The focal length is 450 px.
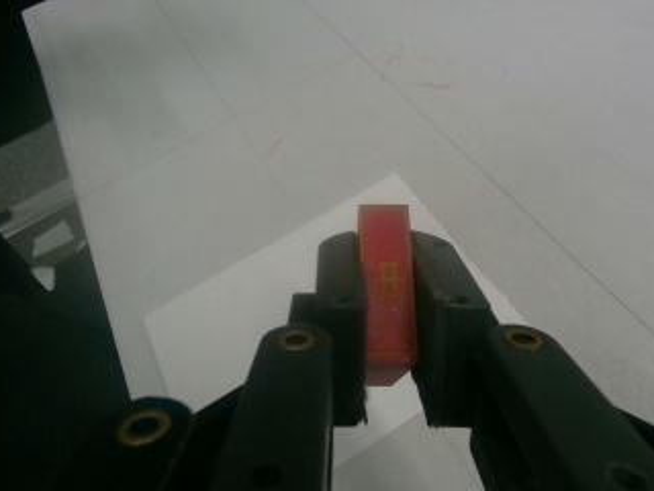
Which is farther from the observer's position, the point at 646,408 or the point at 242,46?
the point at 242,46

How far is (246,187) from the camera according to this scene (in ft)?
0.820

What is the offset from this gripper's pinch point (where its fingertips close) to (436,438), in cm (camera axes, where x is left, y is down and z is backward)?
(-2.9, 6.7, -5.5)

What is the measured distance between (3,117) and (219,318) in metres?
1.164

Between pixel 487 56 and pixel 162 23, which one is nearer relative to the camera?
pixel 487 56

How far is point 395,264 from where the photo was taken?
9.4 cm

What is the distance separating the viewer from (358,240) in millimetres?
99

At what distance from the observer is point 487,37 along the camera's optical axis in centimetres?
27.4

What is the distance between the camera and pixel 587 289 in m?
0.184

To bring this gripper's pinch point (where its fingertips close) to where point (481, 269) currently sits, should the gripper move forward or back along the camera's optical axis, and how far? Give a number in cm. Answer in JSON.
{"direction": "forward", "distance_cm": 8.6}

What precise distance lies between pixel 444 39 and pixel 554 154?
4.41 inches

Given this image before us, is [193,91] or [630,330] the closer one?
[630,330]

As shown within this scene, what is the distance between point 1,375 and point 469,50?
0.313 m

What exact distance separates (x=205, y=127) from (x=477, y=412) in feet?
0.824

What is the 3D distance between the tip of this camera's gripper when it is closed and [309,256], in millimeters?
109

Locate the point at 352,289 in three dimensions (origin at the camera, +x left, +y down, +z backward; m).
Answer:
(-0.005, 0.008, -0.082)

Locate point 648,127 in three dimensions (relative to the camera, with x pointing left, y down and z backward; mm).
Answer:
(-164, -60, -218)

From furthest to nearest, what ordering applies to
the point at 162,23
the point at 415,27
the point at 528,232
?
the point at 162,23 > the point at 415,27 > the point at 528,232

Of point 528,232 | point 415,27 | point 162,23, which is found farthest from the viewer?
point 162,23

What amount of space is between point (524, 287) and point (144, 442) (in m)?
0.173

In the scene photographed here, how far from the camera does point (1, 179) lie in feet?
4.003

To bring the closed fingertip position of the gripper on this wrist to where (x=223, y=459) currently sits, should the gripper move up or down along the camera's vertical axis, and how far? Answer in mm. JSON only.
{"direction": "down", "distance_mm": 17}

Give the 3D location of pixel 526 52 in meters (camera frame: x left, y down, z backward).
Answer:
(-0.120, -0.117, -0.262)

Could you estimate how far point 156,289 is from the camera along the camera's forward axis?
8.93 inches

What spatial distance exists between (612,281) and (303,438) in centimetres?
18.1

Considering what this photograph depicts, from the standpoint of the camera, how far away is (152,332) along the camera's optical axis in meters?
0.215

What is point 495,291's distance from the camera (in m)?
0.191
